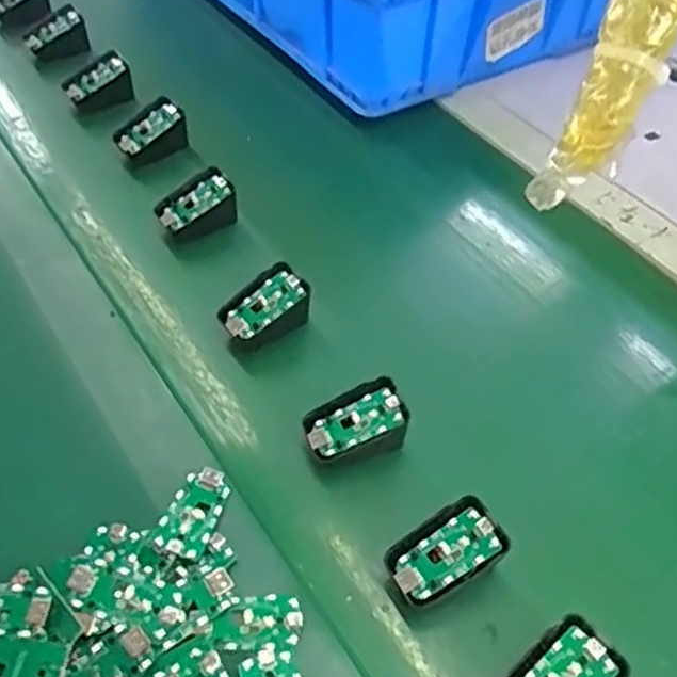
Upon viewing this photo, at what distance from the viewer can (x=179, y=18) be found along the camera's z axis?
96.5cm

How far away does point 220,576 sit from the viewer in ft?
1.454

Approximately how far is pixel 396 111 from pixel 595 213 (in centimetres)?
23.8

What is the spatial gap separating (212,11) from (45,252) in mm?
486

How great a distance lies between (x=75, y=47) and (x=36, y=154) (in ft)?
0.676

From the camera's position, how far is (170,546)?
0.455 metres

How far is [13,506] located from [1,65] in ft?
1.764

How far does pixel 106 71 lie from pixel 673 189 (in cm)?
59.7

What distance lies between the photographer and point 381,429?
0.502m

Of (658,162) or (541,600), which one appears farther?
(658,162)

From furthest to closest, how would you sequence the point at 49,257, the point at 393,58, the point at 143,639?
the point at 393,58 > the point at 49,257 > the point at 143,639

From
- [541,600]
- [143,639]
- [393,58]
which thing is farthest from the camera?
[393,58]

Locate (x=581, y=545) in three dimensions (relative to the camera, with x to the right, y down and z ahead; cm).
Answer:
(16.4, 13.9, 49.9)

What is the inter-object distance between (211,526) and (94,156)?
45.6 cm

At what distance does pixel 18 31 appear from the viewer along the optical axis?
0.901m

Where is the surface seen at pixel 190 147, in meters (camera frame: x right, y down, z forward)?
(-0.146, -0.188, 0.757)

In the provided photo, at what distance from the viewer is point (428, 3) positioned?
717 mm

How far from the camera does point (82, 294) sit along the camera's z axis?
0.617 m

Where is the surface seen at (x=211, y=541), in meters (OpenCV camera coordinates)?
(-0.078, 0.125, 0.463)

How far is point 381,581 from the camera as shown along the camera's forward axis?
468 mm

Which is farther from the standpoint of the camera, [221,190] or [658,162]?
[658,162]

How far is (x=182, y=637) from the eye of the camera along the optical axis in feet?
1.398

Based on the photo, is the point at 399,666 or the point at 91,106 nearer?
the point at 399,666
